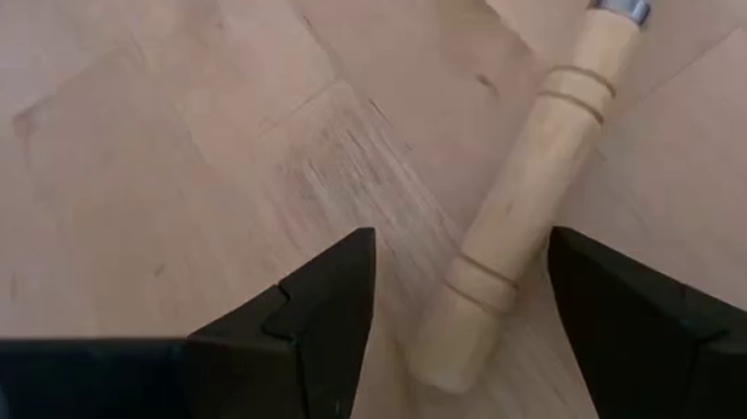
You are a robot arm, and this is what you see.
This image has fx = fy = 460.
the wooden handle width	0.6 in
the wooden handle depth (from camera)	4.1 in
